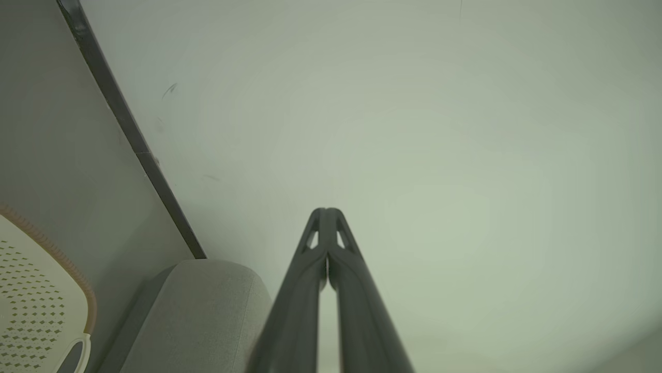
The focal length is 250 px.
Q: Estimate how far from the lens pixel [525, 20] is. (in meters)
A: Around 0.400 m.
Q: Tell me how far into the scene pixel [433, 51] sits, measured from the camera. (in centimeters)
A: 42.9 cm.
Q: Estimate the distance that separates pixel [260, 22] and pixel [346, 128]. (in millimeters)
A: Roughly 234 mm.
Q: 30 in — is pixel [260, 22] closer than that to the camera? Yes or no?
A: yes
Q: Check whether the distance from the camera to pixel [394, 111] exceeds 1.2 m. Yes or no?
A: no
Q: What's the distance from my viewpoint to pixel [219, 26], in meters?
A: Pixel [219, 26] sits about 0.418 m away.
